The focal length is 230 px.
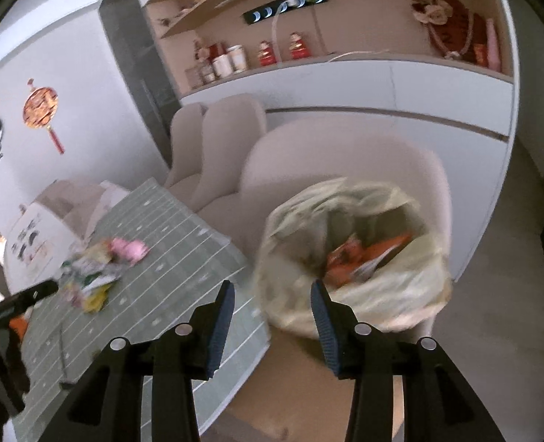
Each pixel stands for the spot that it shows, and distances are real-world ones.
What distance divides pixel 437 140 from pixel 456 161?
0.325 feet

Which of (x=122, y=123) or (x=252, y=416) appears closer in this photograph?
(x=252, y=416)

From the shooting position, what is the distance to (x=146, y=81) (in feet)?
4.287

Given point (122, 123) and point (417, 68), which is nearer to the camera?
point (417, 68)

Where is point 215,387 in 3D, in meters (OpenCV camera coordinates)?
(-0.071, 0.207, 0.222)

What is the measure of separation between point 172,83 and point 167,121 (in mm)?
419

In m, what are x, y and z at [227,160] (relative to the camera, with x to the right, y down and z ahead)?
(-0.194, -0.268, 0.966)

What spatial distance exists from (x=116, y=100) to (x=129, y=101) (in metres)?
0.136

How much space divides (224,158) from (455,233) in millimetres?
1056

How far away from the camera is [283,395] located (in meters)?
0.333

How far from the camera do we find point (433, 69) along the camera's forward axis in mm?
420

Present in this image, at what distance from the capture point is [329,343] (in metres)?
0.079

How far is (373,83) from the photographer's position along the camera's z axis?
58.3 cm

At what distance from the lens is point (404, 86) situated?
0.523 meters

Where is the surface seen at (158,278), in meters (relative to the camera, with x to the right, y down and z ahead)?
(-0.188, 0.094, 0.336)

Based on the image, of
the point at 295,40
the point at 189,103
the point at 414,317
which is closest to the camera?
the point at 414,317

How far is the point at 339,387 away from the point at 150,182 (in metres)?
0.762

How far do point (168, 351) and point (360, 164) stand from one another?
340mm

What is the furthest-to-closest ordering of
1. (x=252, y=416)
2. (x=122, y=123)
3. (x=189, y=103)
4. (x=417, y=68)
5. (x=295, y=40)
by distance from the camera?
1. (x=122, y=123)
2. (x=189, y=103)
3. (x=295, y=40)
4. (x=417, y=68)
5. (x=252, y=416)

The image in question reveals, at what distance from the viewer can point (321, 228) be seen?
0.338 meters

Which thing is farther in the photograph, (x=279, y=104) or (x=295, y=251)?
(x=279, y=104)

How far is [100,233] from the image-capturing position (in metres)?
0.540

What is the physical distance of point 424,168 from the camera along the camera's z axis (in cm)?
26.5
